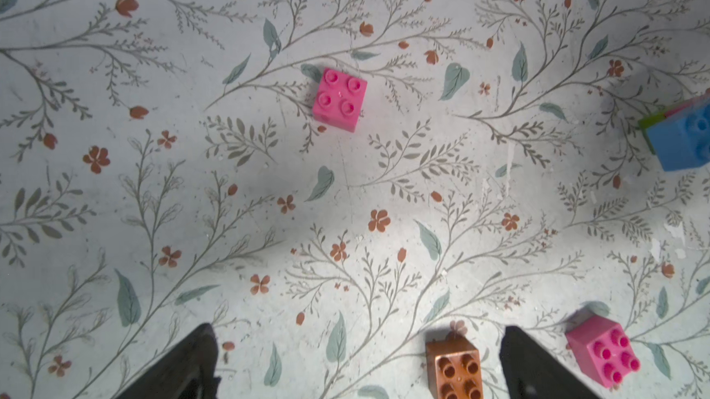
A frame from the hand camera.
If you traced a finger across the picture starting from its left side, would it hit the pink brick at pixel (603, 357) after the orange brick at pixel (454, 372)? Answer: Yes
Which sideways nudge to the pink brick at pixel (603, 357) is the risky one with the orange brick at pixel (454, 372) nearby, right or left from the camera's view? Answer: Left
